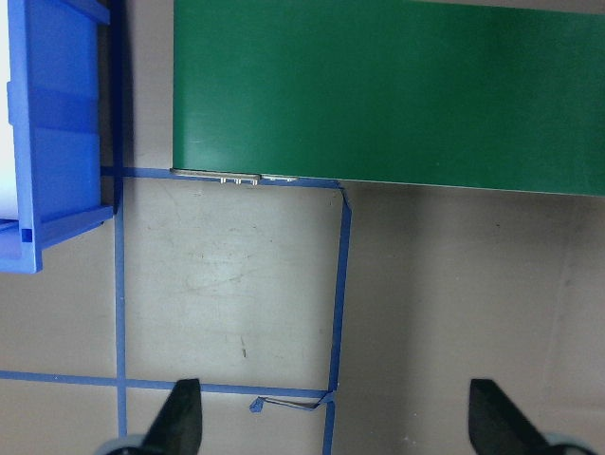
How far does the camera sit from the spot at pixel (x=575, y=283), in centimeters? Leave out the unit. 47.5
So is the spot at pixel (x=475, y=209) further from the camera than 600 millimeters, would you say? No
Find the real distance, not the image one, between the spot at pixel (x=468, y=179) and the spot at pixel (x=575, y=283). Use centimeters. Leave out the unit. 20.3
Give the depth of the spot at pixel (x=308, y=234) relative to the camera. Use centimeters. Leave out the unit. 46.7
